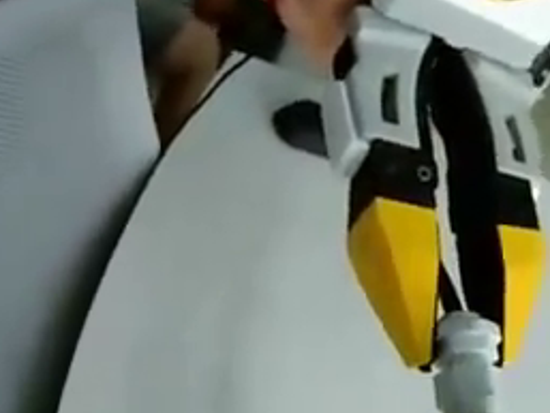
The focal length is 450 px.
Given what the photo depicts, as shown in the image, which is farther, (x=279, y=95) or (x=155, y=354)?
(x=279, y=95)

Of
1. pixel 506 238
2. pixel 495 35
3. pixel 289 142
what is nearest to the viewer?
pixel 506 238

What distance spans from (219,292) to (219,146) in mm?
159

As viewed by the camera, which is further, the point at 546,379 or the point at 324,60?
the point at 546,379

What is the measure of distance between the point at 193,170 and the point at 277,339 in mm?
169

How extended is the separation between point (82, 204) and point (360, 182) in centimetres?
24.4

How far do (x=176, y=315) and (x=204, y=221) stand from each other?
8.9 centimetres

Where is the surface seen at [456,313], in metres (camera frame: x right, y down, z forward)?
(0.051, 0.031, 0.120)

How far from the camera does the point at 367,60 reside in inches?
6.19

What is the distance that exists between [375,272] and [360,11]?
0.106 m

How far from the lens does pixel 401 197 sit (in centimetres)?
13.3

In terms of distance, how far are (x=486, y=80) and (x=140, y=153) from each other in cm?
29.6

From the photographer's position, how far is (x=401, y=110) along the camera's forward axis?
0.148 metres

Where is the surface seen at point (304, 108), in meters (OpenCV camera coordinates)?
(0.028, -0.102, 0.469)

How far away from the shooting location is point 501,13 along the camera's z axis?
0.147 m

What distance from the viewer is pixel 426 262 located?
0.125m

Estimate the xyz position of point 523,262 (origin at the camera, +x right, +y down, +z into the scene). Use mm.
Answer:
(80, 19, 131)

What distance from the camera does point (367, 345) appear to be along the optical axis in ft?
1.051

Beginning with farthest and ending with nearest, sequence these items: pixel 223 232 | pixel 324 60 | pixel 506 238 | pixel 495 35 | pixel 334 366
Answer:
pixel 223 232 → pixel 334 366 → pixel 324 60 → pixel 495 35 → pixel 506 238

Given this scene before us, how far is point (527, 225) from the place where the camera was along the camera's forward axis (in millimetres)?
137

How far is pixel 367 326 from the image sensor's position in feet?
1.092

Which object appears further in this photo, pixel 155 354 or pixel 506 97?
pixel 155 354

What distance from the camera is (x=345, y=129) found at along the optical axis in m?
0.148
